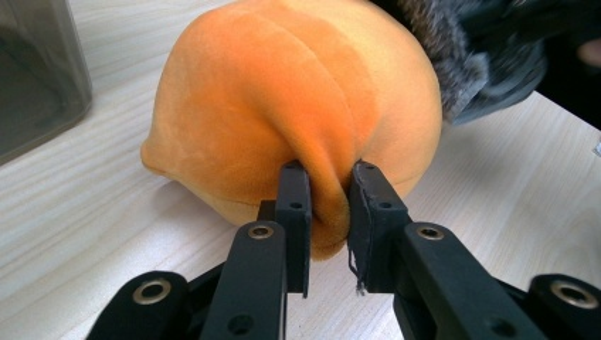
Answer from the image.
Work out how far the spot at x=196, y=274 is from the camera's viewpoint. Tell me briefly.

It's about 148 millimeters away.

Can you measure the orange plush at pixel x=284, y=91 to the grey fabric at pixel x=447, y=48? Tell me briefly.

That's roughly 102 millimeters.

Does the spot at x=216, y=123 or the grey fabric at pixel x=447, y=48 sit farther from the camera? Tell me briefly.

The farther one is the grey fabric at pixel x=447, y=48.

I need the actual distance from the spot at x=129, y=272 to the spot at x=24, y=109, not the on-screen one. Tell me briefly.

Roughly 101 millimeters.

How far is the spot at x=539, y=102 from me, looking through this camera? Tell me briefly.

Maybe 311 millimeters.

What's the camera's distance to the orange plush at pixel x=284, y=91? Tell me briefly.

The camera is 87 millimeters from the orange plush at pixel x=284, y=91.

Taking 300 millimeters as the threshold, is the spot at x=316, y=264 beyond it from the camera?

no

